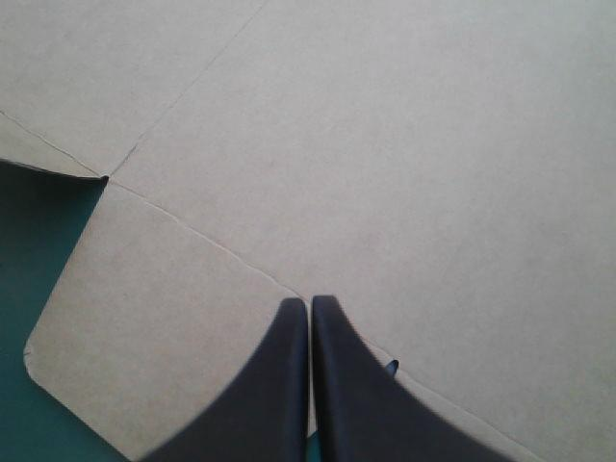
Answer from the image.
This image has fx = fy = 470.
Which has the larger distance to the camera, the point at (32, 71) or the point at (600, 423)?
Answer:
The point at (32, 71).
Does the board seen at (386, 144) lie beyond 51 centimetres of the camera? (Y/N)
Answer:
N.
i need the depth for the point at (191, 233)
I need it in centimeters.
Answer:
25.4 centimetres.
